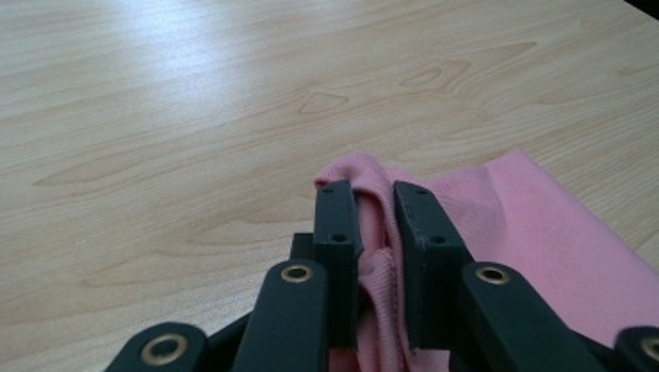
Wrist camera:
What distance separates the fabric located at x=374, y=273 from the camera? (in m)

The camera is 0.091 m from the fabric located at x=374, y=273.

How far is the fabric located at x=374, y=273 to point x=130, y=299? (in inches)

4.0 in or so.

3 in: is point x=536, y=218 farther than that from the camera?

yes

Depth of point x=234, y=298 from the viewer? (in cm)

Looks like 14.8 cm.

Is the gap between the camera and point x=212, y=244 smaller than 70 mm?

no

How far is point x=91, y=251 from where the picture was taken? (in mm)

Roughly 152 mm from the viewpoint.

